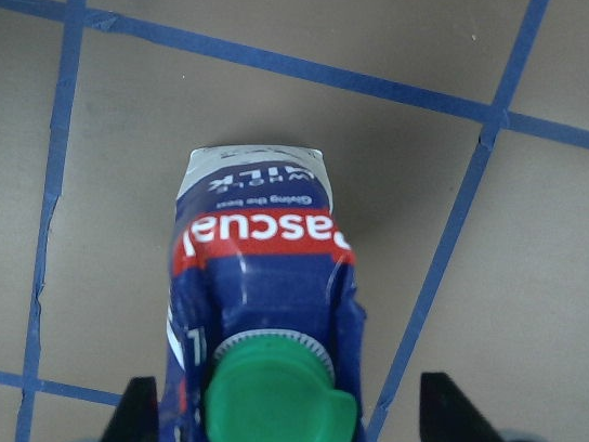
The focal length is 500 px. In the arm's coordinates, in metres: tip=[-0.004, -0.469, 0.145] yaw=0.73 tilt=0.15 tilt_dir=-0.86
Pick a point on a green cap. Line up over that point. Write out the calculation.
Green cap: at (276, 413)
Spot straight below the gripper: (269, 242)
Offset right in the picture ≈ -0.005 m
Offset up in the picture ≈ 0.023 m, after correcting for the viewing angle (in raw pixels, the point is below the landing spot)
Picture right, in the arm's axes = (cos(yaw), sin(yaw)) = (cos(0.73), sin(0.73)) = (0.745, 0.667)
Picture up, in the arm's axes = (-sin(yaw), cos(yaw)) = (-0.667, 0.745)
Move = offset right * picture right + offset up * picture up = -0.005 * (0.745, 0.667) + 0.023 * (-0.667, 0.745) = (-0.019, 0.014) m
New position = tip + move = (-0.004, -0.469) + (-0.019, 0.014) = (-0.023, -0.455) m
Distance to move = sqrt((-0.019)^2 + 0.014^2) = 0.024 m
Lined up to begin with (within 0.02 m)? 0.024 >= 0.02, so no
